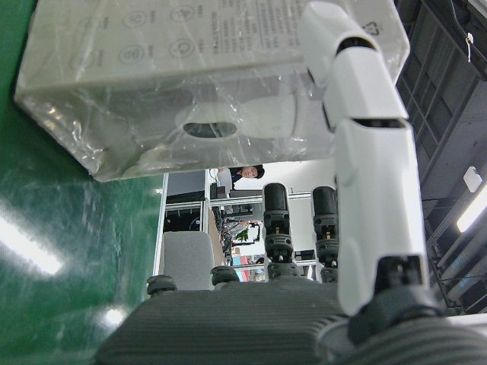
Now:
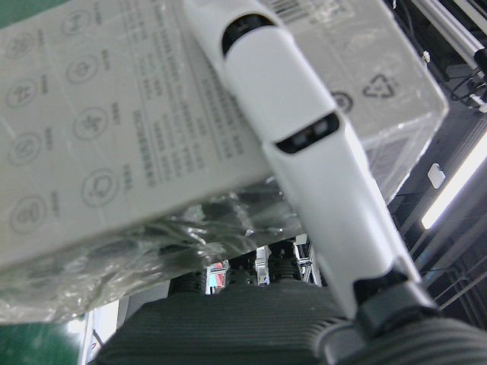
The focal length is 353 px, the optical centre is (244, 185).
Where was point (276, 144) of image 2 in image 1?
moved
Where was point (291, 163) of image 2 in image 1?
moved
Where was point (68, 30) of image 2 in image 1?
out of view
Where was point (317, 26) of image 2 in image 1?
out of view
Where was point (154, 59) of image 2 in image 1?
out of view
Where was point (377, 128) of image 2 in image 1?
out of view
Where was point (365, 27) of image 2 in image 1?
out of view
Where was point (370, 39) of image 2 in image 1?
out of view
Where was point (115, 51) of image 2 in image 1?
out of view
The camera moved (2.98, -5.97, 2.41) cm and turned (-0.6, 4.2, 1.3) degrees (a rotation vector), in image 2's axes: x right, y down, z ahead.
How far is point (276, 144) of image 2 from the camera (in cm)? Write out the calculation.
In image 1: it moved, so can't triangulate
Depth by eye ≈ 10.0 cm
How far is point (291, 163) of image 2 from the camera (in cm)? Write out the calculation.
In image 1: it moved, so can't triangulate
Depth by eye ≈ 9.9 cm
